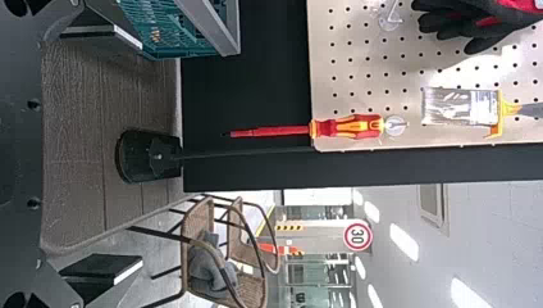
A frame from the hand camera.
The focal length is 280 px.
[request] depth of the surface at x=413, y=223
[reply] approximately 11.2 feet
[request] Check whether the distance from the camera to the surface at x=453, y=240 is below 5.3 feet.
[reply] no
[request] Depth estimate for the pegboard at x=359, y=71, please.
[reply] approximately 1.5 feet
